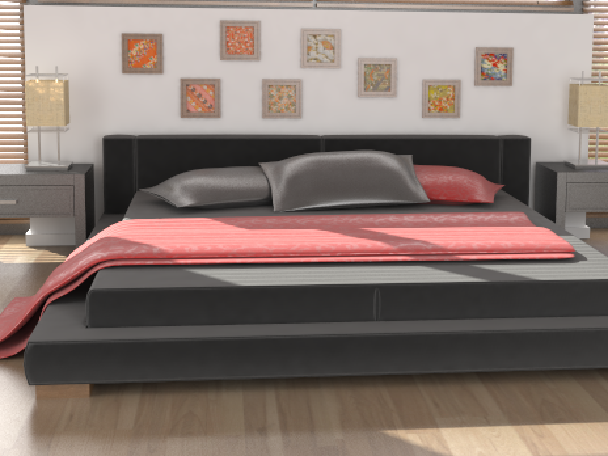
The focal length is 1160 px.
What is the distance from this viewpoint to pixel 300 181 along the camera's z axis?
5234 millimetres

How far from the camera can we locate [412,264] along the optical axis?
410 centimetres

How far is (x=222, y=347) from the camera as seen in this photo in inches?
143

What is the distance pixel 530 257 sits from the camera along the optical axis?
13.5 feet

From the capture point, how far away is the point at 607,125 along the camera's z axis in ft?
19.0

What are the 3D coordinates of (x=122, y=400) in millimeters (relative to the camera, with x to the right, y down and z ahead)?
(-551, 526, 3632)

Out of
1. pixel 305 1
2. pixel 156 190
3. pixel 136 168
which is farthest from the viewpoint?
pixel 305 1

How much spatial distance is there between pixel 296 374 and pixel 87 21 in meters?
2.81

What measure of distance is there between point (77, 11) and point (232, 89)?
2.77ft

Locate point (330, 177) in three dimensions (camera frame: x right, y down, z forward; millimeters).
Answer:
(123, -228, 5248)

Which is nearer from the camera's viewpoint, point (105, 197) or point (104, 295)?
point (104, 295)

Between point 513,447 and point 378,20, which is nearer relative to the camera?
point 513,447

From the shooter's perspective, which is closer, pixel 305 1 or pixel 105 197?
pixel 105 197

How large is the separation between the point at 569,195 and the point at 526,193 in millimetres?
298

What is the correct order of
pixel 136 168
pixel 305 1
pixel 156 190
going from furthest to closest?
1. pixel 305 1
2. pixel 136 168
3. pixel 156 190

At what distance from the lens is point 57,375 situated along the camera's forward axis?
3.61 m

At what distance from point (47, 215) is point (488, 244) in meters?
2.29

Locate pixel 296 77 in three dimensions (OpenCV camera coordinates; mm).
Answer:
(-35, -768, 5943)

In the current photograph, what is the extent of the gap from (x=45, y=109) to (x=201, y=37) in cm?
85

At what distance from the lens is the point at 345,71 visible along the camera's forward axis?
19.5ft

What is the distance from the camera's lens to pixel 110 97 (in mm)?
5898

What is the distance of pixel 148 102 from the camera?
5.92m

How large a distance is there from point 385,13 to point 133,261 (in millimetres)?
2439
